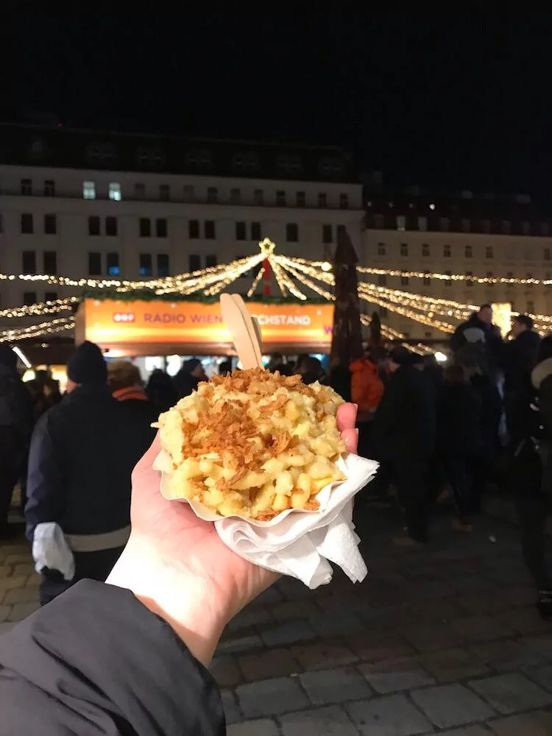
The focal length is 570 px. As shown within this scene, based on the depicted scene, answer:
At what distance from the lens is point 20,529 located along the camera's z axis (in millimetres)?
7281

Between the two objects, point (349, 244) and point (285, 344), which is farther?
point (285, 344)

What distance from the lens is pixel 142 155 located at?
42781 millimetres

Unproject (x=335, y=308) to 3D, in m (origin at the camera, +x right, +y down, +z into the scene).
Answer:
(1.02, -1.01, 9.70)

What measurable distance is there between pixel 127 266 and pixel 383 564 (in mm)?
38525

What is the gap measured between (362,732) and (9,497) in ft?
17.9

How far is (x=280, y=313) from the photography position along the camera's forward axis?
45.0 ft

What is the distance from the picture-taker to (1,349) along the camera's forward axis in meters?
6.54

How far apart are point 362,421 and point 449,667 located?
14.6 feet

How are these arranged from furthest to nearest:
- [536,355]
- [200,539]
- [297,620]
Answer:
[536,355]
[297,620]
[200,539]

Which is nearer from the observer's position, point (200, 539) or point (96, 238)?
point (200, 539)

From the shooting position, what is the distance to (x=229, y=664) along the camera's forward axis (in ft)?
12.6

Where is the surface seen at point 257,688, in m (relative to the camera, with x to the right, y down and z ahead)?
(-0.11, 1.96, 3.50)

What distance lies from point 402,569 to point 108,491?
3313 millimetres

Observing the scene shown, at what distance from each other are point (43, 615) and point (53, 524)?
87.3 inches

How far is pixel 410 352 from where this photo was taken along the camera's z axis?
6.66 meters

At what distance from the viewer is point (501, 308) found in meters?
14.6

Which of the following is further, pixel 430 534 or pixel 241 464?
pixel 430 534

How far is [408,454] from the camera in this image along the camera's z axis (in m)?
6.18

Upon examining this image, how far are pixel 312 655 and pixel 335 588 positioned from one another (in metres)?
1.22

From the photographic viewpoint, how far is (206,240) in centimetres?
4284

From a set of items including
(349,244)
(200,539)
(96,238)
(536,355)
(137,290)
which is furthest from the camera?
(96,238)

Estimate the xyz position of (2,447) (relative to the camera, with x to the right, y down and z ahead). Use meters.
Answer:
(-3.23, 0.93, 6.75)
